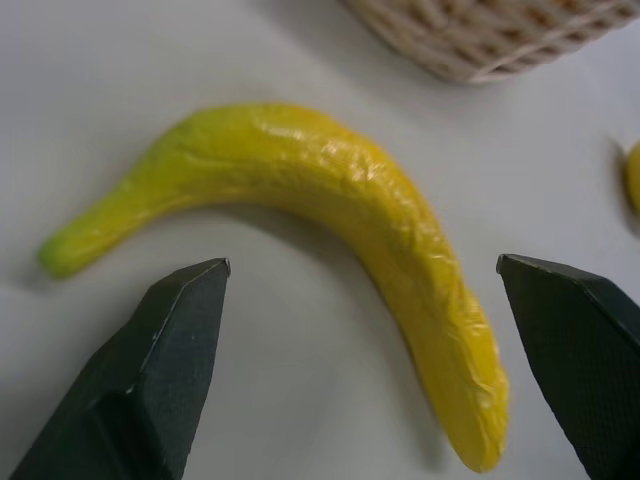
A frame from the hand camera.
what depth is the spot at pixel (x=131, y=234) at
From where the picture was taken, the spot at pixel (x=131, y=234) is about 4 in away.
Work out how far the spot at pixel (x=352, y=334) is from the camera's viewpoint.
The scene depth at the spot at pixel (x=352, y=334) is 5 in.
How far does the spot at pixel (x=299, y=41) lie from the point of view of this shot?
From the lens, the spot at pixel (x=299, y=41) is about 6 in away.
